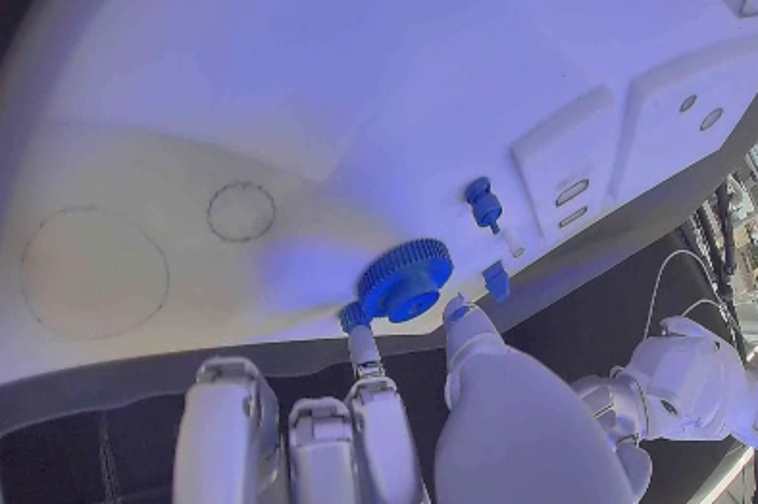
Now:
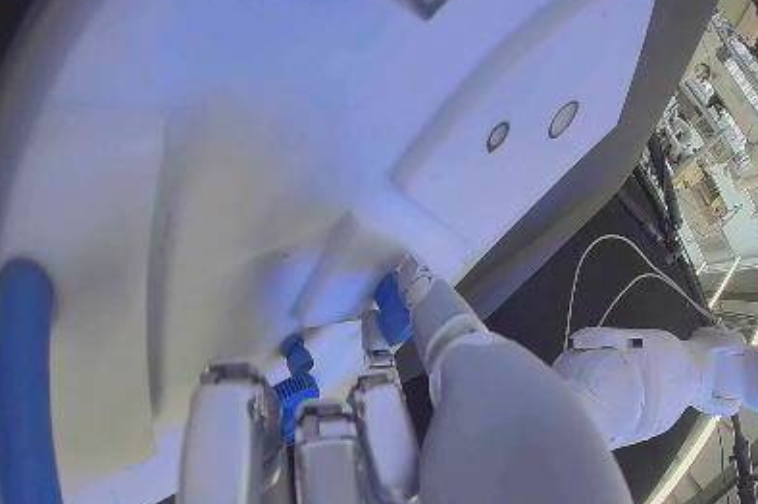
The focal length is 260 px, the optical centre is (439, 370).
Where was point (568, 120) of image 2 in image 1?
[710, 122]
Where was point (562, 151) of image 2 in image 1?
[692, 147]
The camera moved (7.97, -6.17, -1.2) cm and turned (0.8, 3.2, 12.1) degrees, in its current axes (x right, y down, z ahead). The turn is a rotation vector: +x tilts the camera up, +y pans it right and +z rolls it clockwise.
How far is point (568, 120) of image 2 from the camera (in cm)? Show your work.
In image 1: (710, 122)
Lens distortion: too large to triangulate
Depth: about 11.2 cm
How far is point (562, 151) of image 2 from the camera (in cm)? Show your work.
In image 1: (692, 147)
Lens distortion: too large to triangulate
Depth: about 14.5 cm
